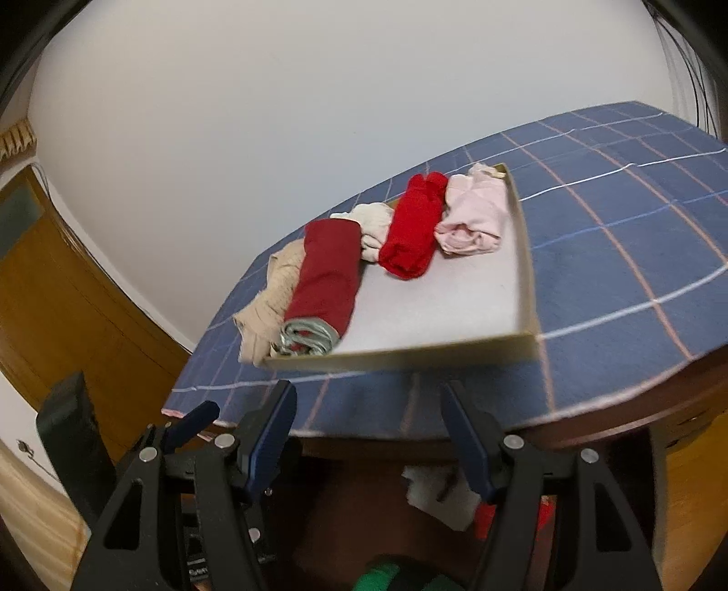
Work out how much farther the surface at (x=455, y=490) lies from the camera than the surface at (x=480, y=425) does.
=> approx. 4.3 centimeters
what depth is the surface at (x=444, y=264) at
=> approx. 26.0 centimeters
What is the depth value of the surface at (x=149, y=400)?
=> approx. 111.9 centimeters
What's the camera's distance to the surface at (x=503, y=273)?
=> approx. 20.8 centimeters
